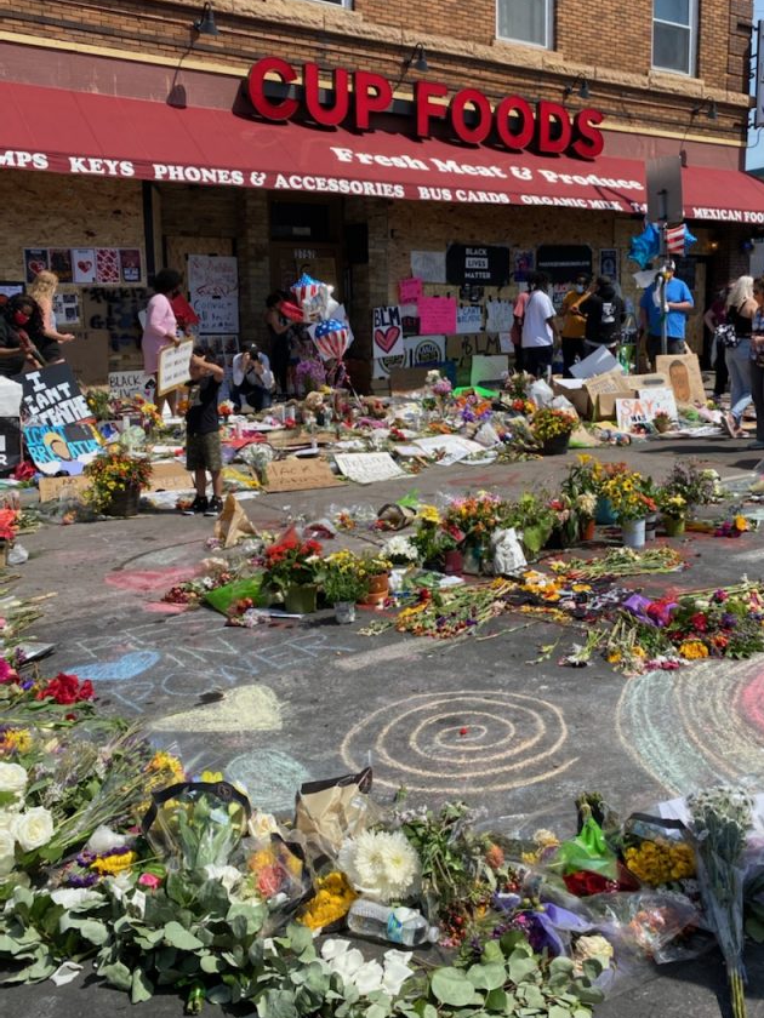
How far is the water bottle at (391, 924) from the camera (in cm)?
295.9
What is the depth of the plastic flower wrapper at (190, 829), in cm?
326.2
